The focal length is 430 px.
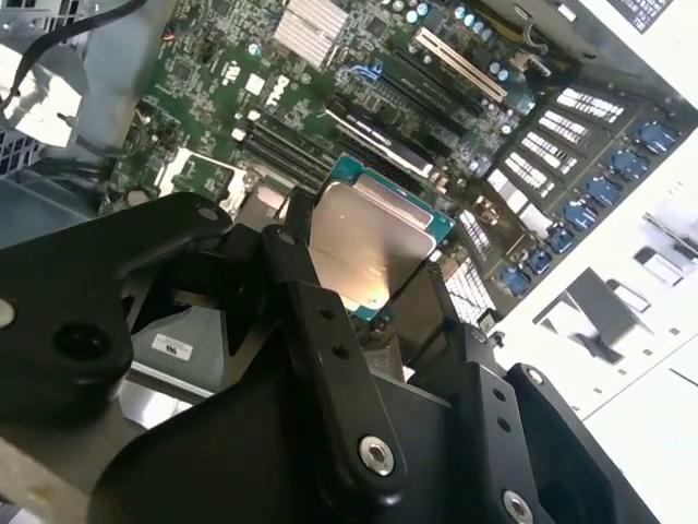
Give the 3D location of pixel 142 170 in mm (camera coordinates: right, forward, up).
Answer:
(-186, 387, 82)

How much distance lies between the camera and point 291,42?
33.1cm

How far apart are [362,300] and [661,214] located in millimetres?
421

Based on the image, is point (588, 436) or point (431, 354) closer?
point (588, 436)

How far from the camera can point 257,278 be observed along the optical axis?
4.05 inches

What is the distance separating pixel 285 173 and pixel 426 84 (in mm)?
142

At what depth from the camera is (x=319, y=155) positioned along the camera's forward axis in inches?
15.01

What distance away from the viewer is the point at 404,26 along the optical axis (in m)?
0.330

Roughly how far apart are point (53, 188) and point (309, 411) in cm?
44.5

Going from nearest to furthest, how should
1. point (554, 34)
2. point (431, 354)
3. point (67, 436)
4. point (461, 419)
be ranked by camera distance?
point (67, 436)
point (461, 419)
point (431, 354)
point (554, 34)

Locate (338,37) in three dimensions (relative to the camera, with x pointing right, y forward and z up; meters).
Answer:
(-0.007, 0.334, 0.174)

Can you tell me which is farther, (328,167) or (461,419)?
(328,167)

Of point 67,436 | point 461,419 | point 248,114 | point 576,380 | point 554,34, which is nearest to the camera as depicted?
point 67,436

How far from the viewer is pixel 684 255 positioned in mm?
458

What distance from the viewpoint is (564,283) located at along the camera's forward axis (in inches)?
10.81

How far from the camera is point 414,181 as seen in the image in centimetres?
39.2

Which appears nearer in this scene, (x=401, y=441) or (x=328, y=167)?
(x=401, y=441)

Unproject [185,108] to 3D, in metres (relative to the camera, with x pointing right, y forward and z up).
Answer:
(-0.137, 0.362, 0.129)

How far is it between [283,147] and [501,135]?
0.191 m

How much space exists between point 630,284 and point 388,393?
49.7cm

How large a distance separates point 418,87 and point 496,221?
0.127 m

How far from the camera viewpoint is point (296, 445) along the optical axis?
6.8 cm

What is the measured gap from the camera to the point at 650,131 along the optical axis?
0.831 feet
